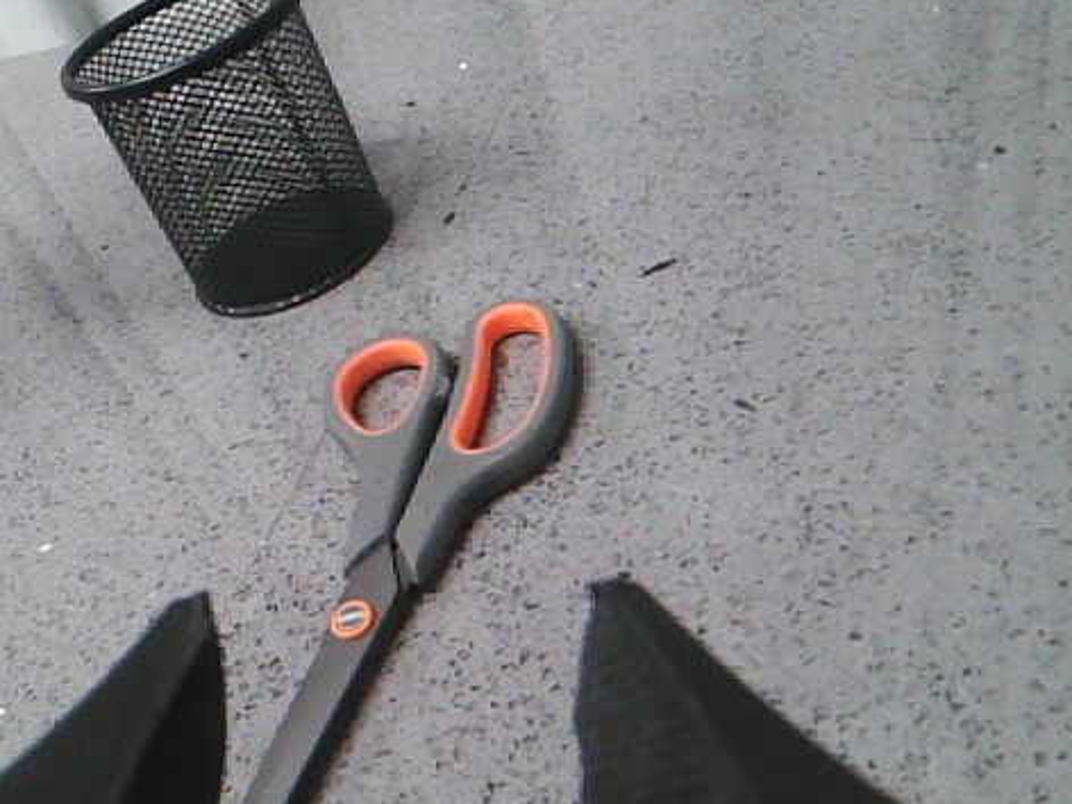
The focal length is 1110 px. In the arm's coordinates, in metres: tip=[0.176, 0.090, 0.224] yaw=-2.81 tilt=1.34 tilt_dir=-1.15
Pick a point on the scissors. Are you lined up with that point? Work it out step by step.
Scissors: pixel (414, 507)
Spot straight below the gripper: below the picture
Gap right in the picture ≈ -0.034 m
Gap up in the picture ≈ 0.138 m
Picture right, in the arm's axes = (cos(yaw), sin(yaw)) = (cos(-2.81), sin(-2.81)) = (-0.946, -0.326)
Picture up, in the arm's axes = (-sin(yaw), cos(yaw)) = (0.326, -0.946)
Move = gap right × picture right + gap up × picture up = -0.034 × (-0.946, -0.326) + 0.138 × (0.326, -0.946) = (0.077, -0.119) m
Goal = tip + move = (0.176, 0.090) + (0.077, -0.119) = (0.253, -0.029) m
Length of the move = √(0.077² + (-0.119)²) = 0.142 m
Lined up (within 0.02 m)? 0.142 ≥ 0.02, so no
